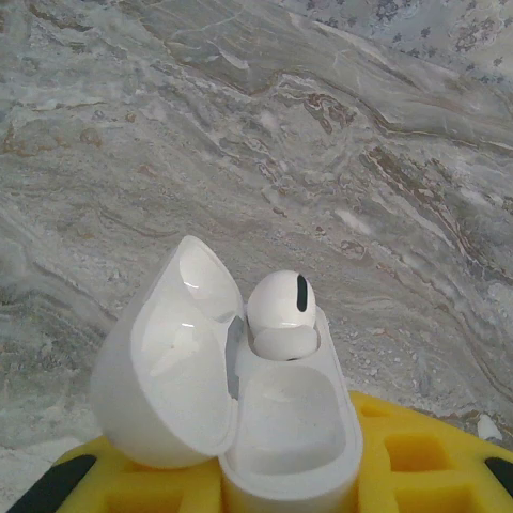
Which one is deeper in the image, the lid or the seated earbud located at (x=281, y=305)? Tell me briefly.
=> The more distant is the seated earbud.
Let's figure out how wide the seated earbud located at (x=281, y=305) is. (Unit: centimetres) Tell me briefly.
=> Approximately 1.4 centimeters.
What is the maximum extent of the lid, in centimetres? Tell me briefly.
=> Roughly 3.6 centimeters.
